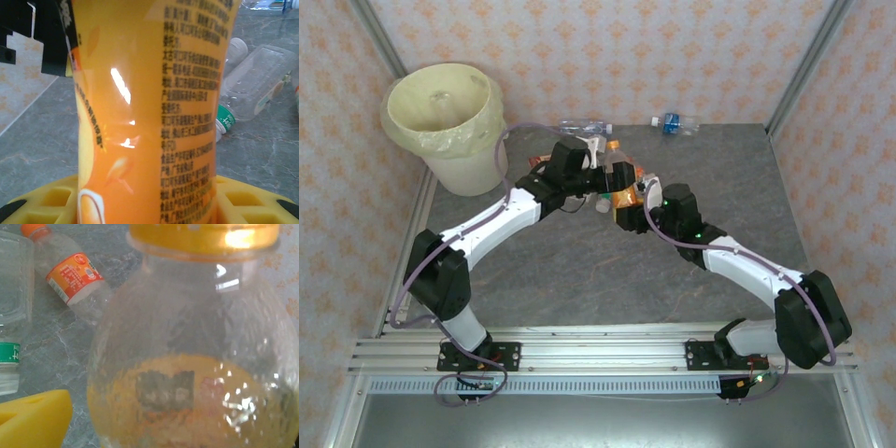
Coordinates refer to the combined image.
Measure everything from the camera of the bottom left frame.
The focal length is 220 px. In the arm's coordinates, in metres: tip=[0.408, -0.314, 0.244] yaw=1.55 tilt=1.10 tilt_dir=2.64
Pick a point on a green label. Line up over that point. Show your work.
Green label: at (6, 352)
Where the gripper would land: (42, 411)
Offset right in the picture ~ -0.052 m
Offset up in the picture ~ 0.049 m
Picture right, in the arm's axes = (cos(yaw), sin(yaw)) = (cos(1.55), sin(1.55)) = (0.021, 1.000)
Picture up, in the arm's axes = (-sin(yaw), cos(yaw)) = (-1.000, 0.021)
Move = offset right * picture right + offset up * picture up = -0.052 * (0.021, 1.000) + 0.049 * (-1.000, 0.021) = (-0.050, -0.051) m
New position = tip + move = (0.408, -0.314) + (-0.050, -0.051) = (0.358, -0.365) m
Length of the move = sqrt((-0.050)**2 + (-0.051)**2) = 0.071 m
Already lined up (within 0.02 m)? 0.071 >= 0.02, so no
